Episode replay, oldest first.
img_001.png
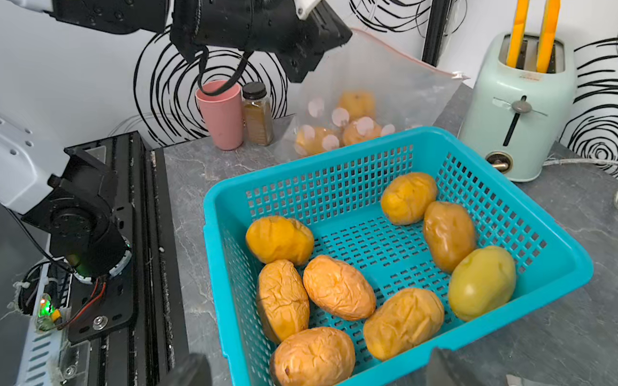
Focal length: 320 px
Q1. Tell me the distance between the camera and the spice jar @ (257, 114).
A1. 591 mm

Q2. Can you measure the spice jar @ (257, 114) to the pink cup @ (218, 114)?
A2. 68 mm

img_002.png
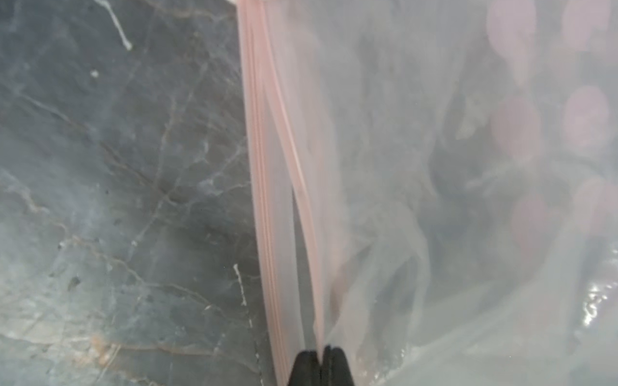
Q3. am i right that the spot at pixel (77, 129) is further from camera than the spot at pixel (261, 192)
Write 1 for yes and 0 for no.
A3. 0

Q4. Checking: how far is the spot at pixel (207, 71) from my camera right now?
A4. 99 mm

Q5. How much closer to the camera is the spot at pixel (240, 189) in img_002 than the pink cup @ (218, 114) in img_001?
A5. 459 mm

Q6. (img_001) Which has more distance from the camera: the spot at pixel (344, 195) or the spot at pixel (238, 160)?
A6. the spot at pixel (238, 160)

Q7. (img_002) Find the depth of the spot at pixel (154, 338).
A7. 107 mm

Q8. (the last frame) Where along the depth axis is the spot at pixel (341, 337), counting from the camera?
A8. 127 mm

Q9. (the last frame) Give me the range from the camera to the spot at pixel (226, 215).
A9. 109 mm

